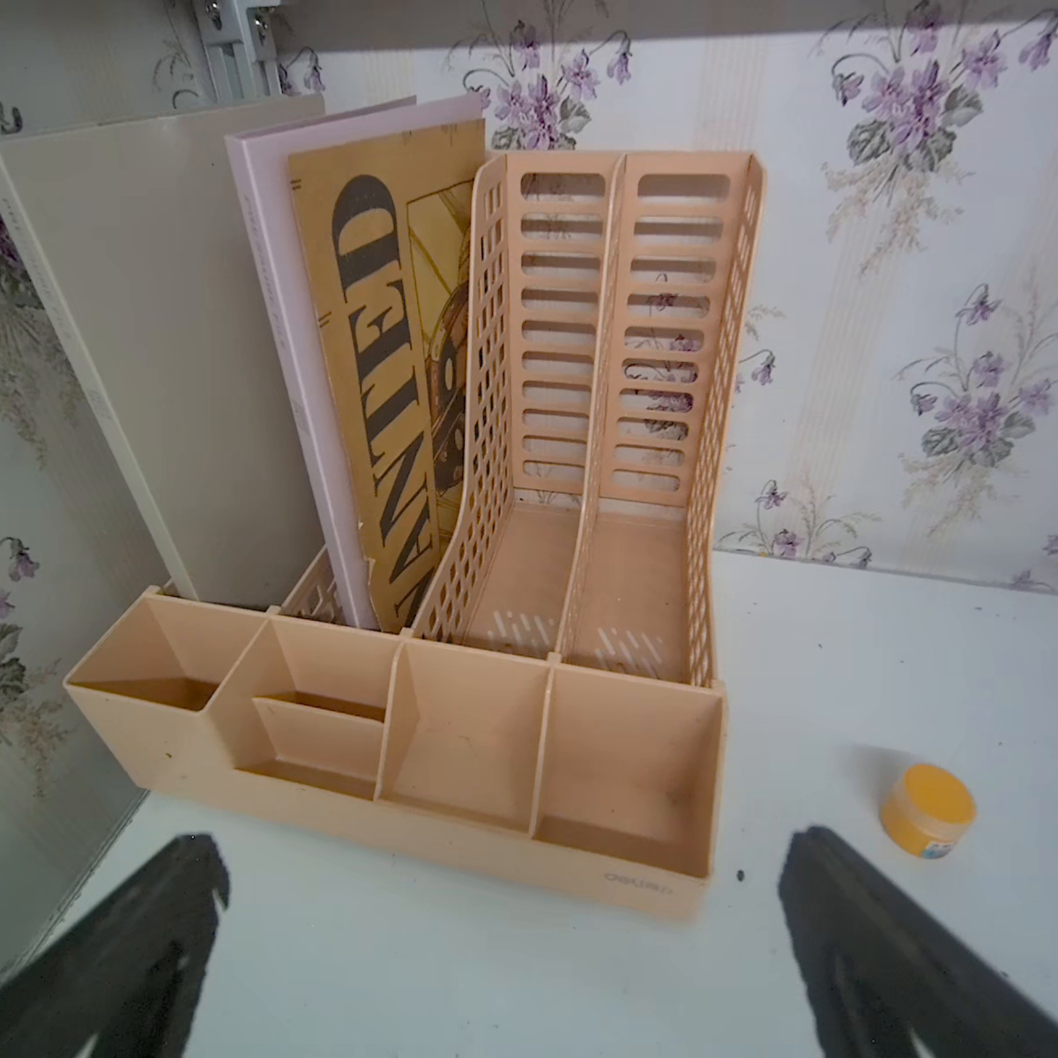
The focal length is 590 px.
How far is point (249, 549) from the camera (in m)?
0.37
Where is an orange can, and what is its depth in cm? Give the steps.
Position in the image: (923, 813)
Endpoints: (899, 846), (955, 777)
Apparent span = √((955 − 899)² + (846 − 777)²) = 89 px
Real span ≈ 4.5 cm
Distance = focal length × real span / apparent span = 590 × 4.5 / 89 = 29.8 cm
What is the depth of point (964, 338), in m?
0.40
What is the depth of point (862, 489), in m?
0.47
